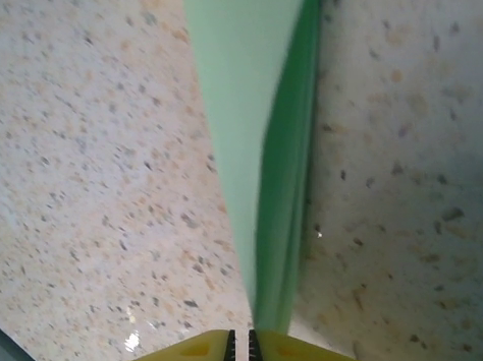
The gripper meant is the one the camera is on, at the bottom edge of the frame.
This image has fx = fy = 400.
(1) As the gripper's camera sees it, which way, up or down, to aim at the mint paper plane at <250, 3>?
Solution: up
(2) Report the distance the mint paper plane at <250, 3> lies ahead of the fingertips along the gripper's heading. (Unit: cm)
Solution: 2.6
